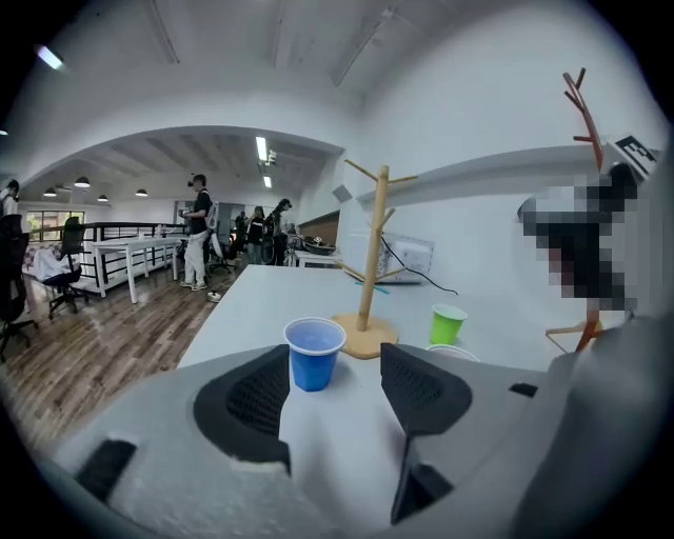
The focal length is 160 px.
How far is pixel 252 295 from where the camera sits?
440 mm

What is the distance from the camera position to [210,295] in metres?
1.825

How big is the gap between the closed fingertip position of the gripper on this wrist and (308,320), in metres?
0.102

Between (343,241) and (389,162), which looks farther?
(343,241)

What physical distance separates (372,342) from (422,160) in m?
1.238

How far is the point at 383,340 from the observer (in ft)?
0.918

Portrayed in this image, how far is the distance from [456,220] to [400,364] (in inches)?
43.85

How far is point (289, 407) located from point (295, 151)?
435.1cm

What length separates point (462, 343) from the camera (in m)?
0.284

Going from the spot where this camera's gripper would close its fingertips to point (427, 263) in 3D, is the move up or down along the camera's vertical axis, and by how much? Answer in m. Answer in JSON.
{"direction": "up", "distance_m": 0.072}

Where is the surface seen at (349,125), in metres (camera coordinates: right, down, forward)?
(0.176, -1.903, 1.713)

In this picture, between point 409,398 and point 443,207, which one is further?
point 443,207

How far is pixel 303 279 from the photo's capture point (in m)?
0.689

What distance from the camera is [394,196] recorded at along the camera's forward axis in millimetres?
1419

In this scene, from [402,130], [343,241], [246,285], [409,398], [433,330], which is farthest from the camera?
[343,241]

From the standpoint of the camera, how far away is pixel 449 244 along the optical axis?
89.3 cm

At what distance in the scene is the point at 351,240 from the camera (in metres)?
0.865

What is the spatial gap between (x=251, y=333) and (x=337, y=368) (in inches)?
6.82

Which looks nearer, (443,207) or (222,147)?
(443,207)

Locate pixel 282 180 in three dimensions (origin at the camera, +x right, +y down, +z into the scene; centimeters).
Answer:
(-186.6, -305.1, 502.9)

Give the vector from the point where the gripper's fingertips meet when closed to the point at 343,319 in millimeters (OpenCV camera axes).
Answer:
(10, 66, 241)

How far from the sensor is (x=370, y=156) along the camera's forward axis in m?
1.574

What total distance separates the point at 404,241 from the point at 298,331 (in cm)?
69.4

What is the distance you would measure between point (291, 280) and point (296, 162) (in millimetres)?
4191

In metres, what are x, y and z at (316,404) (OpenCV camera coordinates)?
(-0.023, 0.160, 0.149)

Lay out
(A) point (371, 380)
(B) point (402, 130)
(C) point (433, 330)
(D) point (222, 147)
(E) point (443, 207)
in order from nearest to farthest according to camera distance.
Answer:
(A) point (371, 380) < (C) point (433, 330) < (E) point (443, 207) < (B) point (402, 130) < (D) point (222, 147)

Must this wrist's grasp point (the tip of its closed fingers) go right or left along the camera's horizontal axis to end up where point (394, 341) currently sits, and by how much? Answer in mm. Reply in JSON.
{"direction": "right", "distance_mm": 104}
